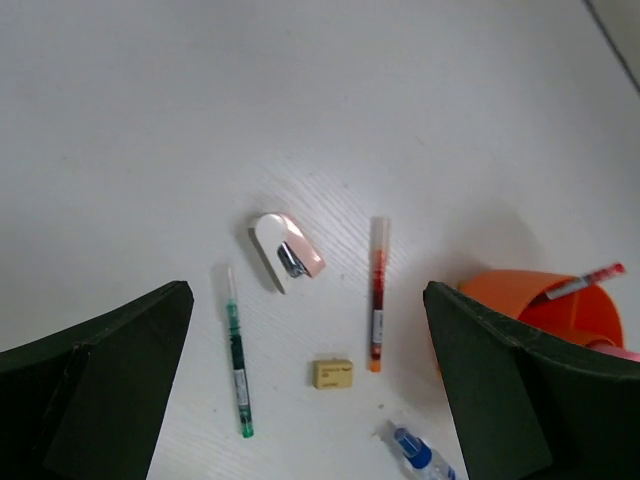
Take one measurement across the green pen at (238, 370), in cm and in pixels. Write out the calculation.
True span ≈ 12.7 cm
Edges: (228, 280), (247, 437)
Apparent span = sqrt((247 - 228)^2 + (437 - 280)^2) = 158 px
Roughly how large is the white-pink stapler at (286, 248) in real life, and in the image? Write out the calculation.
True span ≈ 5.5 cm
Edges: (266, 214), (301, 274)
Apparent span = sqrt((301 - 266)^2 + (274 - 214)^2) = 69 px
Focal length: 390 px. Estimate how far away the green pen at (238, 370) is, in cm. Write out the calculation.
Distance from the camera = focal length * true span / apparent span = 390 * 12.7 / 158 = 31.3 cm
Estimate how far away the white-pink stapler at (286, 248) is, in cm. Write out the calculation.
Distance from the camera = focal length * true span / apparent span = 390 * 5.5 / 69 = 31.1 cm
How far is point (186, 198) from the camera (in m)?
0.293
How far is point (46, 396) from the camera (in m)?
0.072
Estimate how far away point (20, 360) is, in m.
0.075
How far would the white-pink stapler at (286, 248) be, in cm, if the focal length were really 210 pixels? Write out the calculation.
Distance from the camera = focal length * true span / apparent span = 210 * 5.5 / 69 = 16.7 cm
